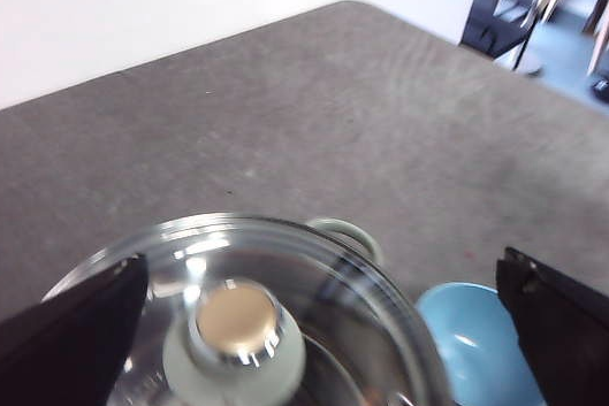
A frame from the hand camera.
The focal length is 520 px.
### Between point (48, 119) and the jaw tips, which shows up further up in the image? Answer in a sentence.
Point (48, 119) is further up in the image.

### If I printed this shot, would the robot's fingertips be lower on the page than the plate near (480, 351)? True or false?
False.

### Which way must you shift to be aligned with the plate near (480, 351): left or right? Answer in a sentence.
In the photo, the plate near (480, 351) is found to the right of the gripper.

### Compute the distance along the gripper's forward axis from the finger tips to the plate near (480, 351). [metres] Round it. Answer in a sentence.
Looking down the gripper's axis, the fingertips are behind the plate near (480, 351) by 0.26m.

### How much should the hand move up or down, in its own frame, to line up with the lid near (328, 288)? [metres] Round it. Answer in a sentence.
The up/down move of the end effector in its own frame that lines it up with the lid near (328, 288) is 0.14m down.

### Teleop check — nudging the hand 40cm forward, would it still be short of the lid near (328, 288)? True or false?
false

